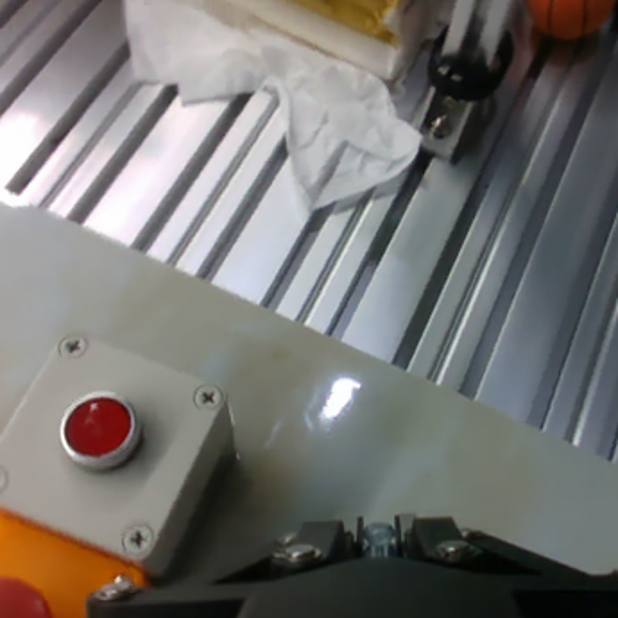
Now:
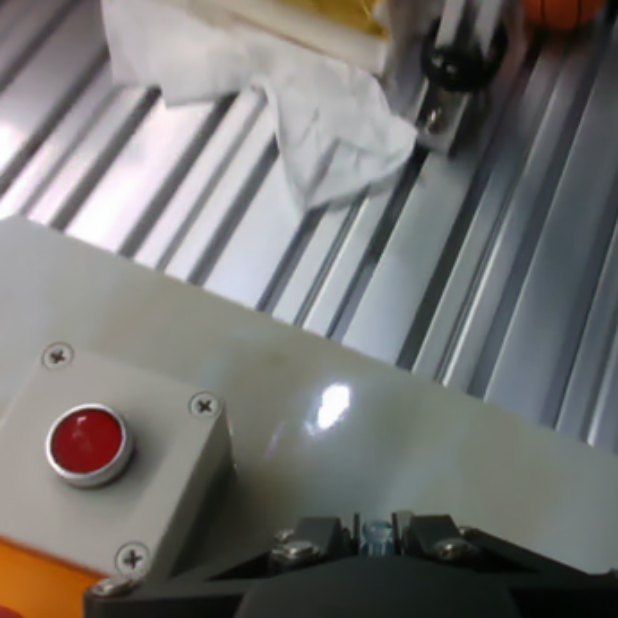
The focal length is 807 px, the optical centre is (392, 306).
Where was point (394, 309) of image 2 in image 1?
[394, 308]
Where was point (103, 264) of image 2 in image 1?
[117, 258]
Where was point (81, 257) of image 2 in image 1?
[97, 250]
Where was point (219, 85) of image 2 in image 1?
[234, 85]
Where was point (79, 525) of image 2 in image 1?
[90, 506]
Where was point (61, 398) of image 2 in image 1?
[76, 386]
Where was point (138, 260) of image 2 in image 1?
[151, 254]
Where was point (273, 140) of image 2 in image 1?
[283, 141]
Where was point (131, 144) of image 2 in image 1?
[149, 140]
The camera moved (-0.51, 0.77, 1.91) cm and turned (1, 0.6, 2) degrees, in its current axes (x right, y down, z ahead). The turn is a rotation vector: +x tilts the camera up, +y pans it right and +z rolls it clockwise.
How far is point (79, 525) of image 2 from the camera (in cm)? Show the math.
Same point in image 1: (90, 506)
Lens distortion: small
Corrected for the turn = (90, 506) rotated by (-1, -0.6, -2) degrees = (86, 533)
Disparity in y = 533 - 525 = 8 px, too small to triangulate
Depth by eye ~ 28.2 cm
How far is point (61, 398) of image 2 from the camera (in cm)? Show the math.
Same point in image 1: (76, 386)
Lens distortion: small
Corrected for the turn = (76, 386) rotated by (-1, -0.6, -2) degrees = (69, 412)
Disparity in y = 412 - 398 = 14 px
Pixels from centre = 412 - 306 = 106 px
Depth = (focal length * move down - pixels from centre * move ahead) / disparity = (807 * 0.77 - 106 * 1.91) / 14 = (621.39 - 202.46) / 14 = 418.93 / 14 = 29.9 cm
